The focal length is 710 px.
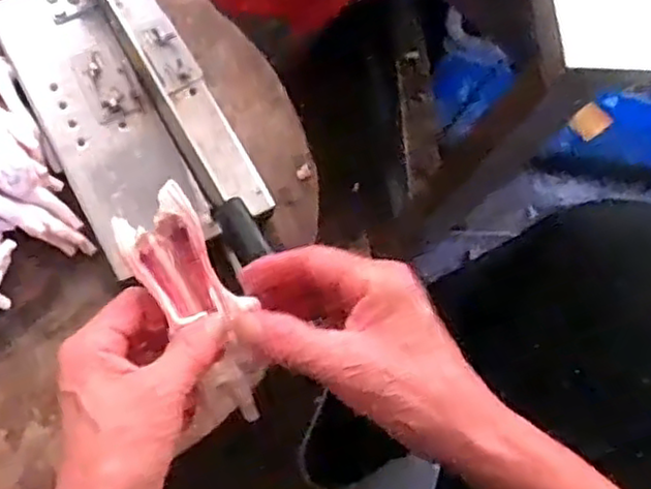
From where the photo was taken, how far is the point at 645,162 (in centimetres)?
95.1

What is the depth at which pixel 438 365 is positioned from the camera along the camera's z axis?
34.1 centimetres

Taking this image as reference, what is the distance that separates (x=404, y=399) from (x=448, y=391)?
0.068 feet

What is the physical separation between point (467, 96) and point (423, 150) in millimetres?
75

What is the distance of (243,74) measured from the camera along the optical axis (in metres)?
0.585

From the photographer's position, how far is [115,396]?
0.323 meters

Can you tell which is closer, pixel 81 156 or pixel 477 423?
pixel 477 423

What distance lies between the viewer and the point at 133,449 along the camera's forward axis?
31.2 centimetres

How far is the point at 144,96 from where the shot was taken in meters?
0.528

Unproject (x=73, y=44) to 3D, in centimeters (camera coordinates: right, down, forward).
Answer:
(-19.7, -15.8, 53.0)

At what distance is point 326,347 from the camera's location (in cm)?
34.1

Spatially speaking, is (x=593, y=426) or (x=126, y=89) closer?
(x=126, y=89)

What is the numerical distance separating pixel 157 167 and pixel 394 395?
10.50 inches

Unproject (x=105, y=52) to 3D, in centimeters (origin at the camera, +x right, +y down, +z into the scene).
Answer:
(-17.1, -15.1, 53.2)

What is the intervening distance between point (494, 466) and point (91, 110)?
37.0 cm

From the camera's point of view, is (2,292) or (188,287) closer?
(188,287)

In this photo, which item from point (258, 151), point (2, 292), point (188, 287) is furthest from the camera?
point (258, 151)

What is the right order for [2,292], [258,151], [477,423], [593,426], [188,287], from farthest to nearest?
[593,426], [258,151], [2,292], [188,287], [477,423]

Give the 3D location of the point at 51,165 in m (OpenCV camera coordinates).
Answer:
(-0.213, -0.061, 0.522)

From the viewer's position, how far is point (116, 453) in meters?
0.308

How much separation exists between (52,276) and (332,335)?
10.29 inches

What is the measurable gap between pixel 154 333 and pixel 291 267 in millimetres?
87

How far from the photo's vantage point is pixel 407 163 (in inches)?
33.86
